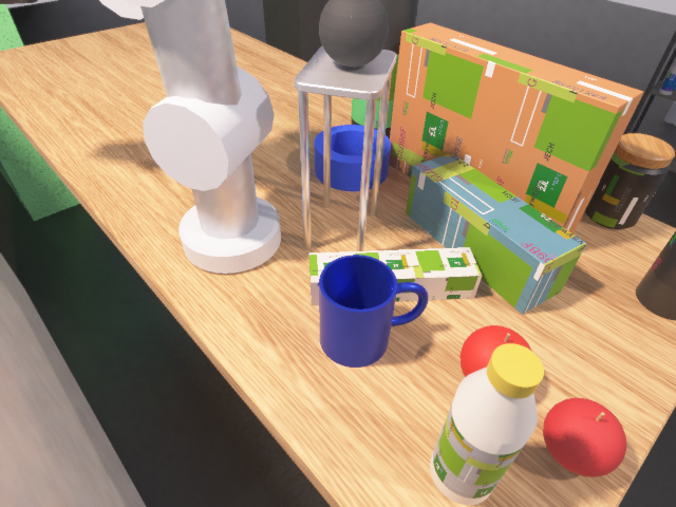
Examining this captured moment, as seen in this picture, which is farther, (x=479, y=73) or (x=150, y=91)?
(x=150, y=91)

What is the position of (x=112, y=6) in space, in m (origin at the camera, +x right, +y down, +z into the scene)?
(-0.216, -0.236, 0.430)

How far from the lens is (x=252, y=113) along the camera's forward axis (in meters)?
0.455

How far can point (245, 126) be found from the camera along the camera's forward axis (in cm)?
44.4

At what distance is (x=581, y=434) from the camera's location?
1.137 ft

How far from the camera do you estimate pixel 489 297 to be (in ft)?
1.697

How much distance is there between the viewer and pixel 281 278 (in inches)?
20.93

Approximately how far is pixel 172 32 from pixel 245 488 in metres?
0.934

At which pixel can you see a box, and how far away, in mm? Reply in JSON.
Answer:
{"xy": [507, 118], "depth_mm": 526}

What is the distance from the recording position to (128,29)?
3.861 ft

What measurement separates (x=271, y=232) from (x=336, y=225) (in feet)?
0.336

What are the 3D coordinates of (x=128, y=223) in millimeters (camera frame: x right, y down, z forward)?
(-279, -40, 599)

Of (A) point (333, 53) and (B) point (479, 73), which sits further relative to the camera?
(B) point (479, 73)

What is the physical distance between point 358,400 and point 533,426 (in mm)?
172

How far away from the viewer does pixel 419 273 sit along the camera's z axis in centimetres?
48.9

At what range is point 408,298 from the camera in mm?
506

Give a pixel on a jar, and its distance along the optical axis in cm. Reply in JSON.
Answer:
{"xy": [630, 181], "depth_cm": 56.0}

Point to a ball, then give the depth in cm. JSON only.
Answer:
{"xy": [353, 31], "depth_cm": 40.1}

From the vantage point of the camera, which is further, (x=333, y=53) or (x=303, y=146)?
(x=303, y=146)

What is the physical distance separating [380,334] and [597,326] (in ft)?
0.826
